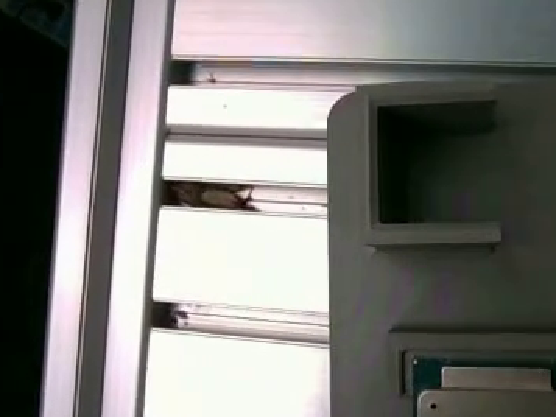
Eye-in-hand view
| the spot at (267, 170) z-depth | 19.9 cm |
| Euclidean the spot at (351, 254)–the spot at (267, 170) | 4.0 cm |
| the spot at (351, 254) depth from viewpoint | 18.2 cm |
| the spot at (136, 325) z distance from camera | 20.6 cm |
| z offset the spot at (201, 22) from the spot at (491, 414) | 5.5 cm |
